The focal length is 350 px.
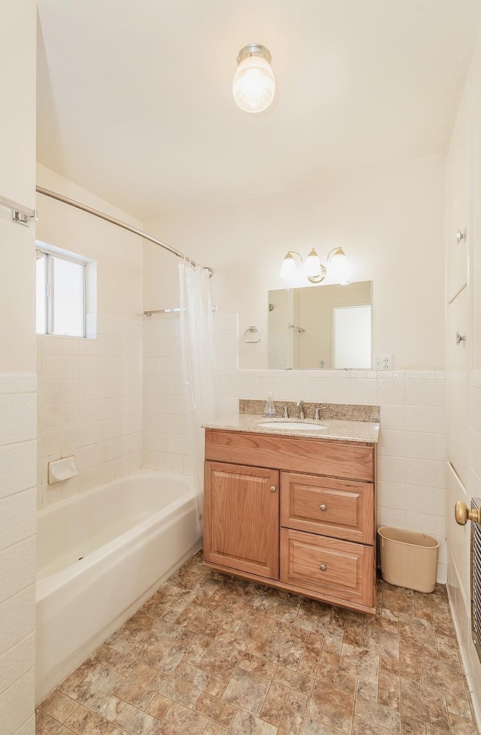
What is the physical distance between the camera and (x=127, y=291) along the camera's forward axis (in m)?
2.74

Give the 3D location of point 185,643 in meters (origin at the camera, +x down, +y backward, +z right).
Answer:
(1.22, -1.54, -0.24)

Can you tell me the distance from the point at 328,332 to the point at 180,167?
53.6 inches

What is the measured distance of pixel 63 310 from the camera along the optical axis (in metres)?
2.35

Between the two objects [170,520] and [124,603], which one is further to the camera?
[170,520]

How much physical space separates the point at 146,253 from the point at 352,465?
227cm

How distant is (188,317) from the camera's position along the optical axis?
231 centimetres

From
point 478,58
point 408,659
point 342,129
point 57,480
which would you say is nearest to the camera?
point 478,58

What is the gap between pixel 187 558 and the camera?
7.27ft

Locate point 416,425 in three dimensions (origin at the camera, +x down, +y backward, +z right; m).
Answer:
(0.34, -2.05, 1.03)

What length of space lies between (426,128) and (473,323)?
1.18m

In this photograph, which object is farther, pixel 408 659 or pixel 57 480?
pixel 57 480

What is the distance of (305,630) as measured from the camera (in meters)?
1.62

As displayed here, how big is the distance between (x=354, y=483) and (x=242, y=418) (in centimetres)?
84

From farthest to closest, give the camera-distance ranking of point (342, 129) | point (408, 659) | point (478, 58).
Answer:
point (342, 129), point (408, 659), point (478, 58)

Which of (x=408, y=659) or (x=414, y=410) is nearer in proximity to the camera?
(x=408, y=659)

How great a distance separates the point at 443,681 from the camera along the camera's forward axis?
4.44ft

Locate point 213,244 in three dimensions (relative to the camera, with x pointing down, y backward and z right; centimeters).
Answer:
(-92, -262, -21)

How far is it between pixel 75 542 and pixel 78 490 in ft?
1.01

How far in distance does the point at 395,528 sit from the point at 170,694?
4.75ft

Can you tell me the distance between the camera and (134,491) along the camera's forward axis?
2635 millimetres

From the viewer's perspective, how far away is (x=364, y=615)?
1.72m

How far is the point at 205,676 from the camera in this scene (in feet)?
4.51
